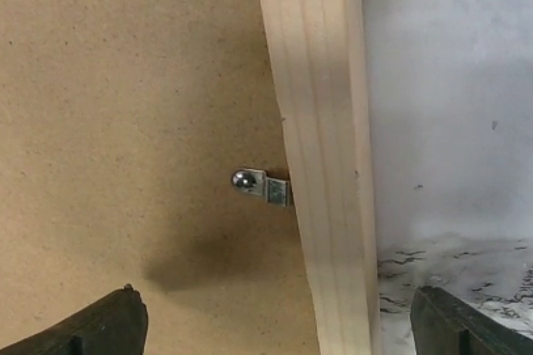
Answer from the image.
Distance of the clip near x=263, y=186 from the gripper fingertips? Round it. Approximately 0.03 metres.
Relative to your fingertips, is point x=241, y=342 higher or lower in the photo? Lower.
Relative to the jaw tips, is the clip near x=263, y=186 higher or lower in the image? Higher.
